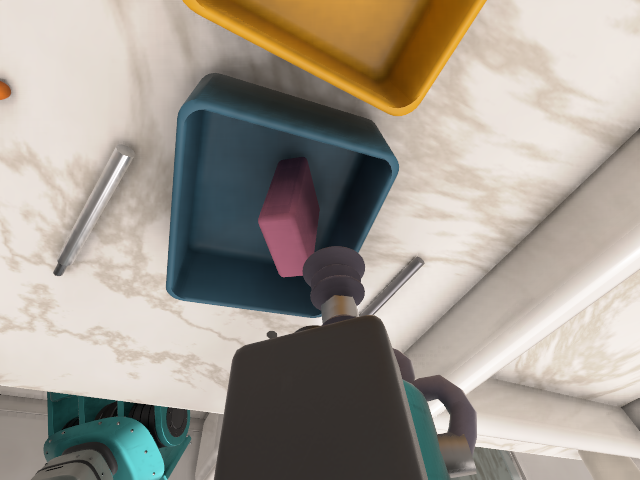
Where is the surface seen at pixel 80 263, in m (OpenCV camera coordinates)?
(-0.169, 0.017, 0.240)

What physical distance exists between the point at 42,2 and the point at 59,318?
0.225m

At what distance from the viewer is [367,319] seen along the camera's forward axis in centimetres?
6.4

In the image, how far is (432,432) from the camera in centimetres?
7.8

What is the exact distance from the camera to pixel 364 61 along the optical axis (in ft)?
0.564

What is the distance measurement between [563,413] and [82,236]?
52.7 cm

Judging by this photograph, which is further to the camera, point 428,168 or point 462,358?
point 462,358

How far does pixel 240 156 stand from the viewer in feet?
0.647

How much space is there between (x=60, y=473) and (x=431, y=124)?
2.589 ft

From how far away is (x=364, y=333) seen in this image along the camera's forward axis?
0.062 m

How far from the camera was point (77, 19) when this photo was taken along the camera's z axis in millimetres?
154

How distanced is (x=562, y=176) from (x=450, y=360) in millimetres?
166

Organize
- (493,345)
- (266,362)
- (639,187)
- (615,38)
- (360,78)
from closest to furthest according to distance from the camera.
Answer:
1. (266,362)
2. (360,78)
3. (615,38)
4. (639,187)
5. (493,345)

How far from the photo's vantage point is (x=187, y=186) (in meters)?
0.174

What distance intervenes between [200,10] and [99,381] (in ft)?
1.152

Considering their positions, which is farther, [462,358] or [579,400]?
[579,400]

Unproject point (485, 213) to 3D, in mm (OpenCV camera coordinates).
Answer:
(119, -19, 245)

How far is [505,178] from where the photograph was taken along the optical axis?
22.8 cm

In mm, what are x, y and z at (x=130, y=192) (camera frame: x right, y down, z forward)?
(-117, -29, 209)

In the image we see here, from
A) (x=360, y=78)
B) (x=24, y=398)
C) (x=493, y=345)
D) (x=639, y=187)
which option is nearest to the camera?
(x=360, y=78)

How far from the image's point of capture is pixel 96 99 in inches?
6.90

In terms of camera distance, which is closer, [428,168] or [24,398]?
[428,168]

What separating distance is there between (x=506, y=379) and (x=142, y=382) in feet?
1.325
